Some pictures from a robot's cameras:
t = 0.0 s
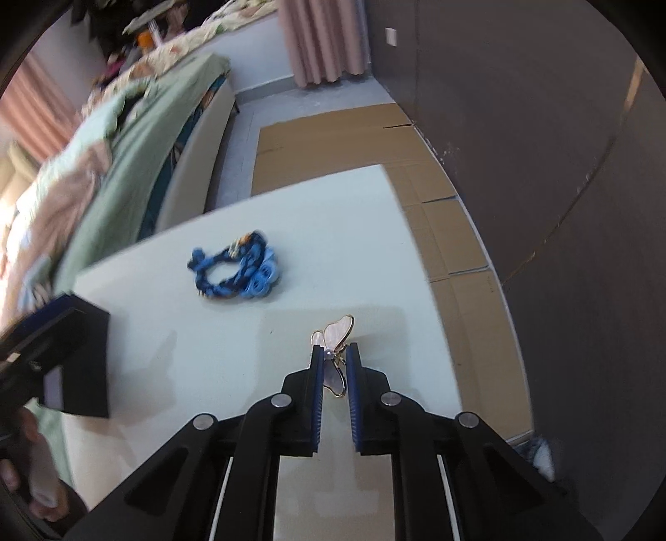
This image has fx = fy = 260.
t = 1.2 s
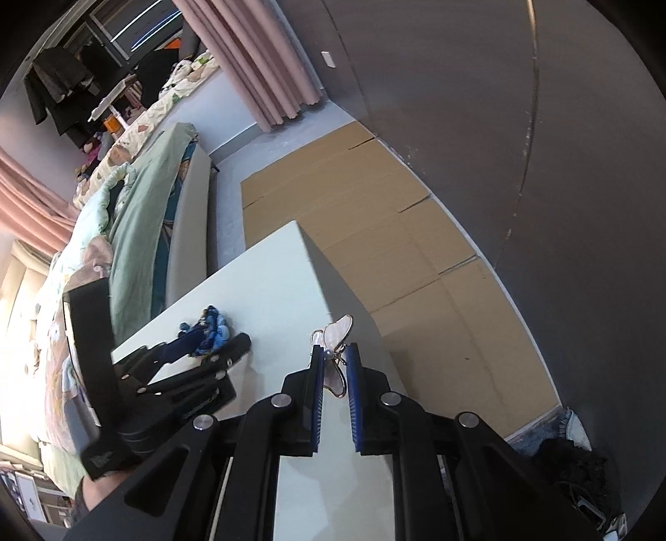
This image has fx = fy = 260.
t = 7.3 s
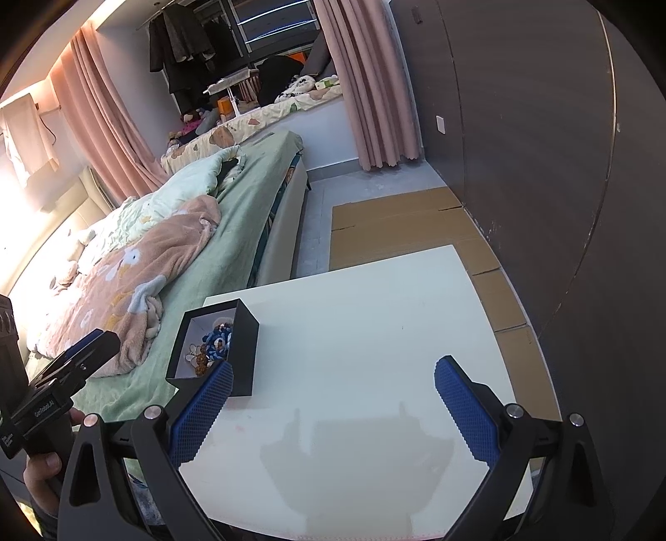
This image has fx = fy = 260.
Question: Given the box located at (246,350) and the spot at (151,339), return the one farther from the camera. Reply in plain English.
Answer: In this photo, of the box located at (246,350) and the spot at (151,339), the more distant one is the spot at (151,339).

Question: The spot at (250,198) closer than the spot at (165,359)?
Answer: No.

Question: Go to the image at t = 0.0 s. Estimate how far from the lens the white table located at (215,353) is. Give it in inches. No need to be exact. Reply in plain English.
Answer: Seen from the camera, the white table located at (215,353) lies at a depth of 6 inches.

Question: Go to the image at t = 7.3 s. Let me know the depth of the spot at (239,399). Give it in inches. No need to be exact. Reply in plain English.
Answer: The distance from the camera to the spot at (239,399) is 11 inches.

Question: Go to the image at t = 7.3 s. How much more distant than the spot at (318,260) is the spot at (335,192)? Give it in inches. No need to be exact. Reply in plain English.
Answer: The depth gap between the spot at (318,260) and the farther spot at (335,192) is 17 inches.

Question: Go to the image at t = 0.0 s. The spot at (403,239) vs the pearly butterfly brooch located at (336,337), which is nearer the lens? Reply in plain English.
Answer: Weighing the spot at (403,239) against the pearly butterfly brooch located at (336,337) for camera distance, the nearer is the pearly butterfly brooch located at (336,337).

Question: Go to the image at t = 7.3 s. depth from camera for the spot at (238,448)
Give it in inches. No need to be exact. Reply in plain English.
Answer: Along the camera's viewing axis, the spot at (238,448) is 10 inches out.

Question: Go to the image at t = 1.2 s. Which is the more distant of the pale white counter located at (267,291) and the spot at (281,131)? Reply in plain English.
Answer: As for the pale white counter located at (267,291) and the spot at (281,131), the farther away is the spot at (281,131).

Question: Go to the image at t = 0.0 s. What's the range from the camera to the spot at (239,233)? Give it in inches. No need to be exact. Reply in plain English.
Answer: The image puts the spot at (239,233) at a depth of 8 inches.

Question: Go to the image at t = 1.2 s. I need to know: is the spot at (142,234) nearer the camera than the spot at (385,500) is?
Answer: No.

